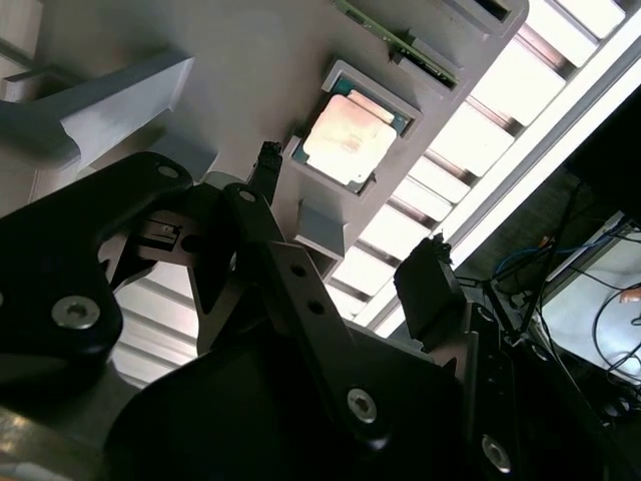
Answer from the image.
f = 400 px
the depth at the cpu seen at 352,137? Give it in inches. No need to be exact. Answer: 9
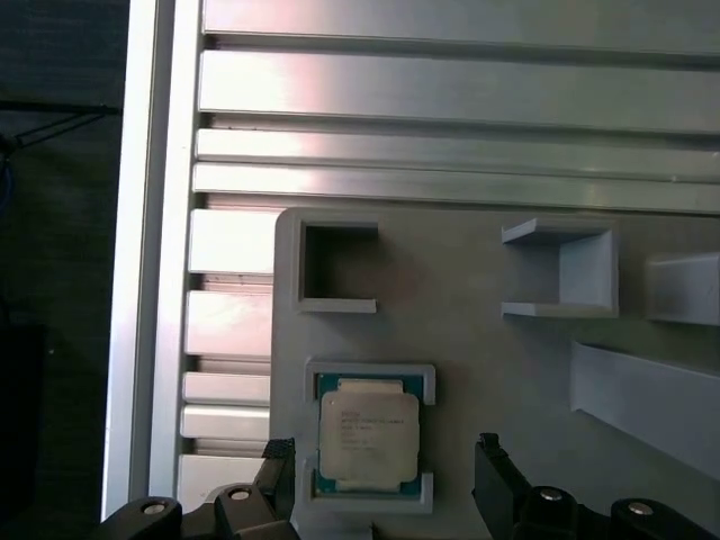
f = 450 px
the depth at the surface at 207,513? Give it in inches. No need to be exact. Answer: 4
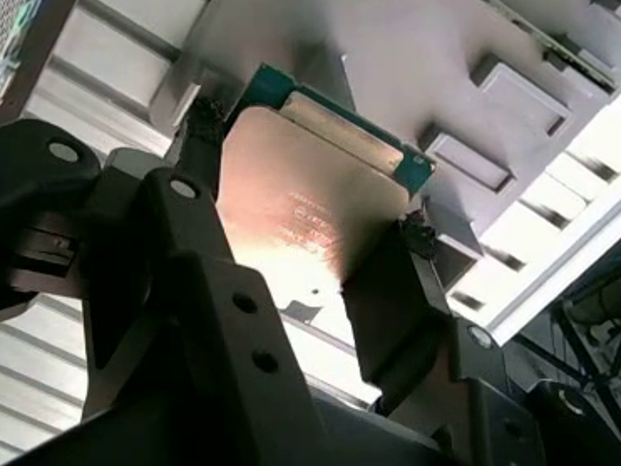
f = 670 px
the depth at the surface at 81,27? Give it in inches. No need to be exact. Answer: 14
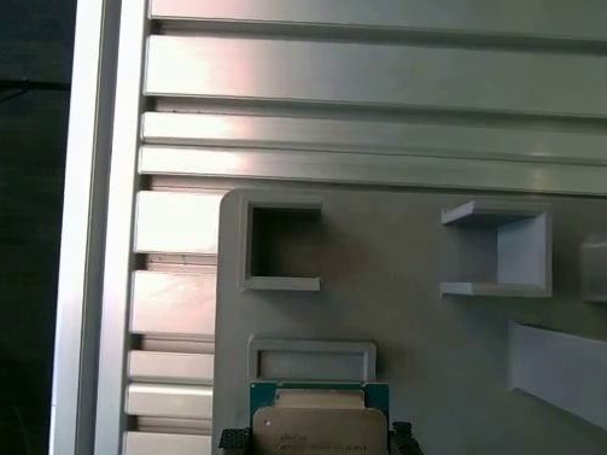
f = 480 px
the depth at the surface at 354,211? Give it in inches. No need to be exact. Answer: 9
